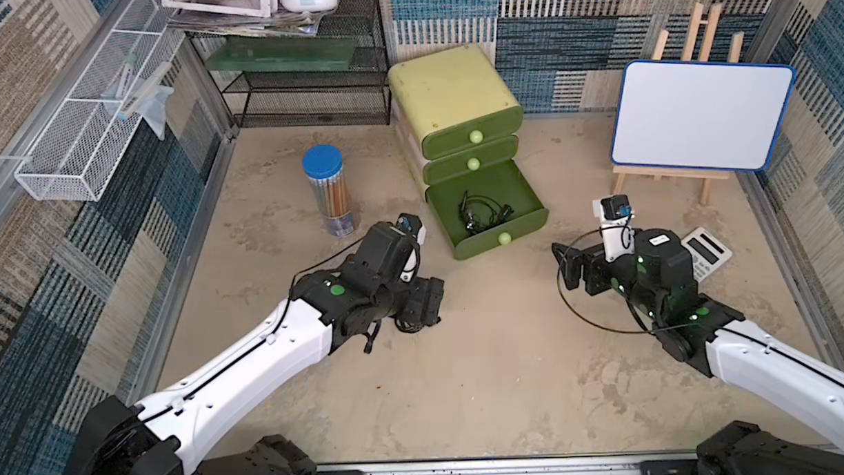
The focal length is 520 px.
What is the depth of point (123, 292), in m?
0.88
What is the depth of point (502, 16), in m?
1.07
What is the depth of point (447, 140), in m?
0.92
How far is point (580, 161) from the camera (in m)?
1.17
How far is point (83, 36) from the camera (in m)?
0.80
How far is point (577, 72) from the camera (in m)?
1.19
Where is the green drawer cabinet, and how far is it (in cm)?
(459, 122), 91.9 cm
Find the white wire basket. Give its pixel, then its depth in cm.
(76, 152), 72.0 cm
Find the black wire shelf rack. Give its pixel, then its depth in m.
(336, 75), 1.175 m
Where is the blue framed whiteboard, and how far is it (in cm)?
(669, 113), 98.0 cm
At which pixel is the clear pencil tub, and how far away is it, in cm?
(323, 163), 88.9 cm
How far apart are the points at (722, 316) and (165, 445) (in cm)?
58.7
